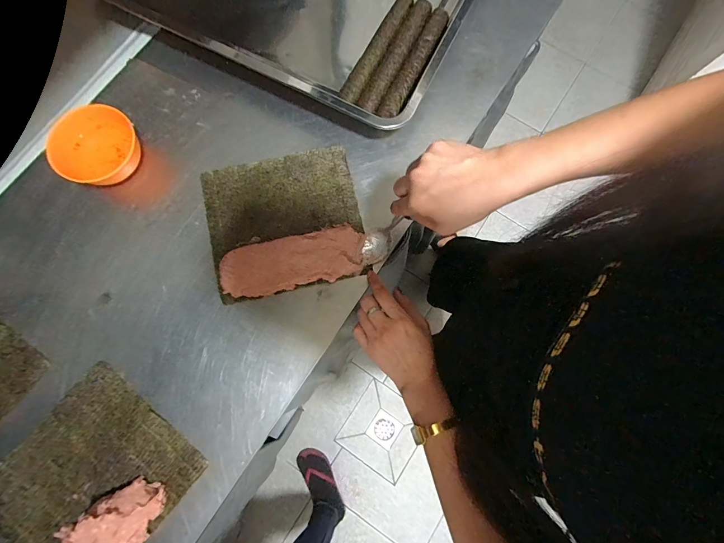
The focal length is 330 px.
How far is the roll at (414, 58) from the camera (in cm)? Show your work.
Edge pixels: (446, 11), (384, 118)
Real span ~ 17.7 cm
Span in pixels = sqrt((446 - 384)**2 + (118 - 11)**2) = 124 px
Distance = focal length * real span / span in pixels = 330 * 17.7 / 124 = 47.1 cm
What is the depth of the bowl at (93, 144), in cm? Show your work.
Edge pixels: (45, 145), (140, 145)
Real span ~ 12.5 cm
Span in pixels = 140 - 45 = 95 px
Distance = focal length * real span / span in pixels = 330 * 12.5 / 95 = 43.4 cm
